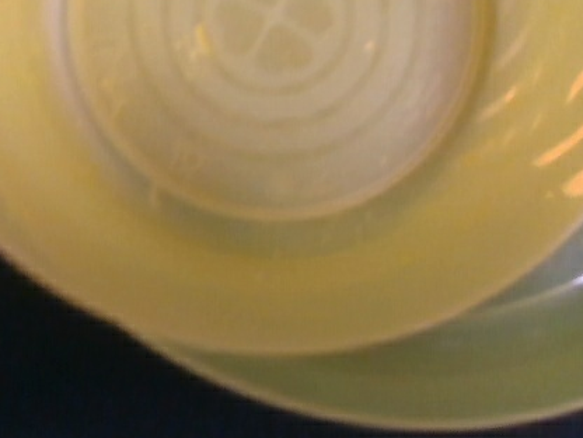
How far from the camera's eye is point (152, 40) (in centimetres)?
16.8

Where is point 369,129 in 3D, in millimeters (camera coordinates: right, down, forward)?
(15, -18, 170)

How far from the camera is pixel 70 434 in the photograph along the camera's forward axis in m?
0.176

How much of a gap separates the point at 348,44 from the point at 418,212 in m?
0.036

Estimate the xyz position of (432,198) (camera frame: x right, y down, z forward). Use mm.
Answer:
(27, -4, 166)

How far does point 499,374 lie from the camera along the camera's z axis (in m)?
0.165

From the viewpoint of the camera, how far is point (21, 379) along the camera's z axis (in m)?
0.175

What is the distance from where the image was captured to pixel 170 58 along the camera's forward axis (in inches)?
6.63

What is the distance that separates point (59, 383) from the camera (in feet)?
0.575

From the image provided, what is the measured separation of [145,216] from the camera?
0.165 m

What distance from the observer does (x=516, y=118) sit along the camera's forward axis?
0.548ft

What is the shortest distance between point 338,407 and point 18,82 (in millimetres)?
86

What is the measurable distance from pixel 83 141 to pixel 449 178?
7.2 cm

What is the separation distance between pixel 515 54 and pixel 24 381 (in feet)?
0.388

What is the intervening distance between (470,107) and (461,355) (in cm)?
4.8

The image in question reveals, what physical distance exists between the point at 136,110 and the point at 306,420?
0.072 meters

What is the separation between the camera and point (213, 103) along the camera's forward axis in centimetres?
16.9

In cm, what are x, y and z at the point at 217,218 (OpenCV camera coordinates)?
(-1.5, 0.0, 17.0)
